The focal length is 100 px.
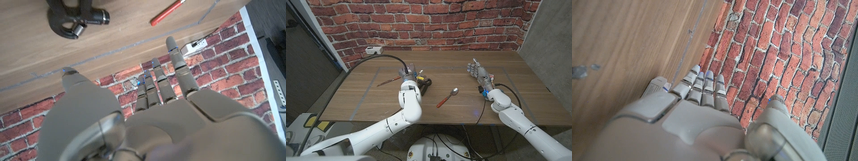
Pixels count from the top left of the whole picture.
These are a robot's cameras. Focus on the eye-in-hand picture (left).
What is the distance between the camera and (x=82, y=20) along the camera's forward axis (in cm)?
18.2

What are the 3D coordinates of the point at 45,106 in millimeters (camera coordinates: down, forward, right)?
(129, 593, -566)

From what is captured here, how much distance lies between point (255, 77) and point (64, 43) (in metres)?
1.02

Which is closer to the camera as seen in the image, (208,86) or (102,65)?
(102,65)

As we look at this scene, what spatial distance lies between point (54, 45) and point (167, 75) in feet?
1.83

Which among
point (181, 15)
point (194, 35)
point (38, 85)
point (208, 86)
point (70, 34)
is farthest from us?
point (208, 86)

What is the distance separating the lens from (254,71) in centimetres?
65.1

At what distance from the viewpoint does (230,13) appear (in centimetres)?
45.8

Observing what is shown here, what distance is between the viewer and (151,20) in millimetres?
291

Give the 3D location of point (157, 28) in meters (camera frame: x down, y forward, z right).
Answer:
(-0.172, 0.340, 0.056)

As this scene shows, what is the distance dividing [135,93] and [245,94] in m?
0.71

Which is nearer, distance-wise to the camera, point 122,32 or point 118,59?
point 122,32

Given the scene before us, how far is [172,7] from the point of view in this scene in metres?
0.26

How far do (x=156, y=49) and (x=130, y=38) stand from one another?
0.21 m

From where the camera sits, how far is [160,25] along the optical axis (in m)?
0.33

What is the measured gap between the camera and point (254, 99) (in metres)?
0.64

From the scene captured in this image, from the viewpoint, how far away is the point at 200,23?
1.393 ft
